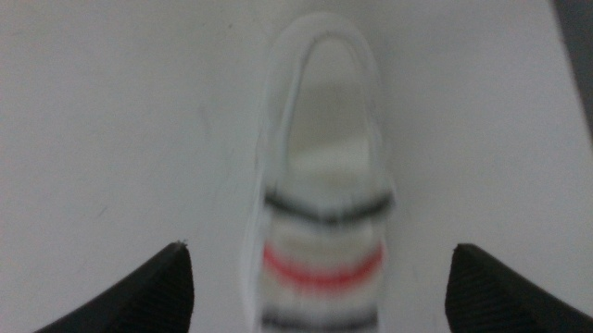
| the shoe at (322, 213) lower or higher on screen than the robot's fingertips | higher |
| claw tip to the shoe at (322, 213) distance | 1.7 inches |
